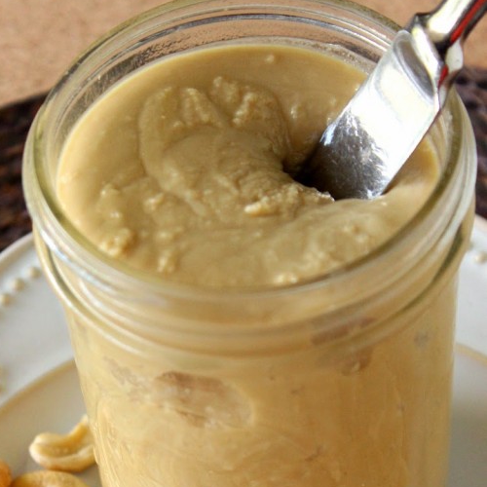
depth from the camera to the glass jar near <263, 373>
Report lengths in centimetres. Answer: That's 34.5 cm.
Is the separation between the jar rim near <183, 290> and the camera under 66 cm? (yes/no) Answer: Yes.
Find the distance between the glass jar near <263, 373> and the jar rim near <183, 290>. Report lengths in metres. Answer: About 0.022 m, straight-line.
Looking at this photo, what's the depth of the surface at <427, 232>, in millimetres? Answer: Around 341 mm.
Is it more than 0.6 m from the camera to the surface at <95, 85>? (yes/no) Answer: No.
